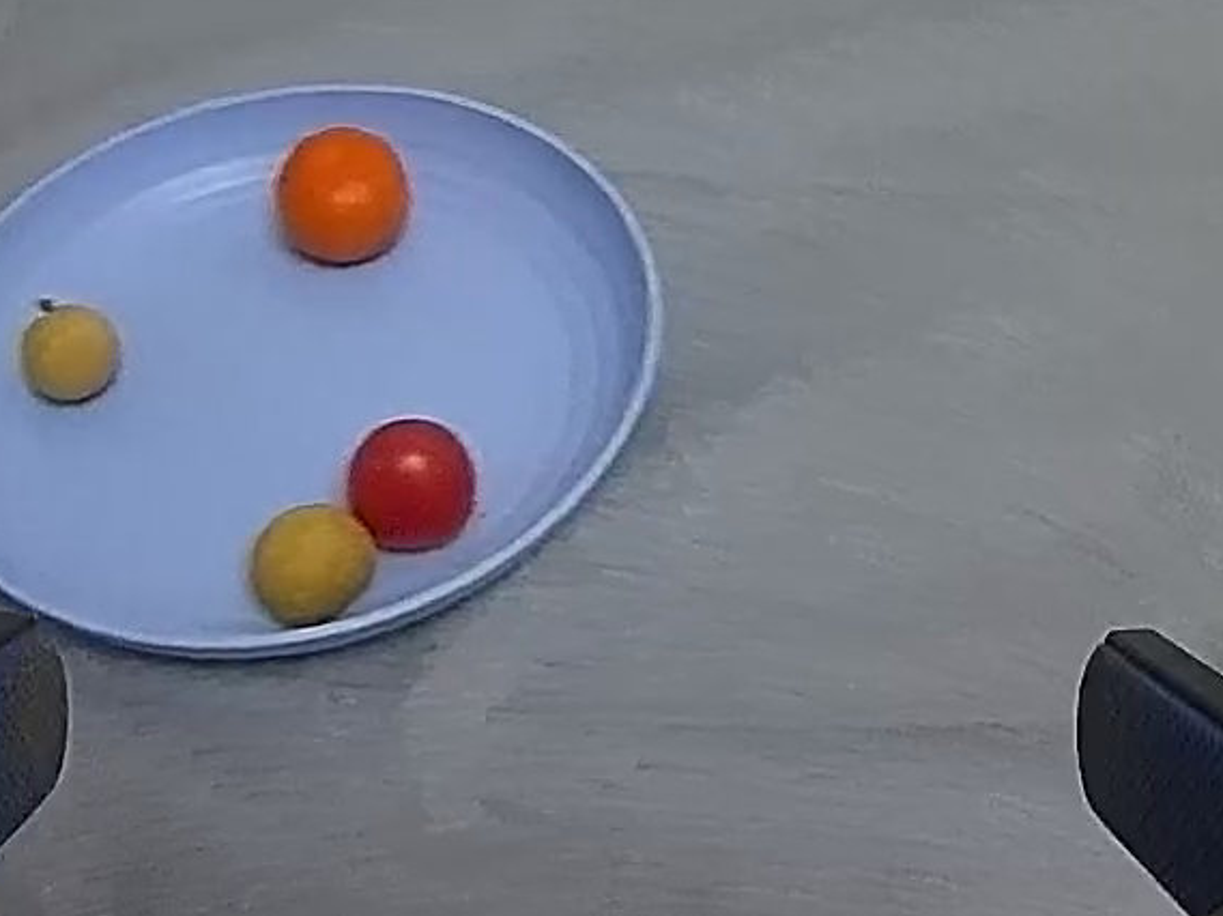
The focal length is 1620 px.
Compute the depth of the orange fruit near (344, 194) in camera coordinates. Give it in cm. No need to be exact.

~44 cm

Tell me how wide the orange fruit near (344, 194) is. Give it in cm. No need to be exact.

~4 cm

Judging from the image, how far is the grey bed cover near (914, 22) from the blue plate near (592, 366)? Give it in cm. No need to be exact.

~18 cm

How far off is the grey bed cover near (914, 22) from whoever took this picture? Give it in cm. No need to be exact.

~51 cm

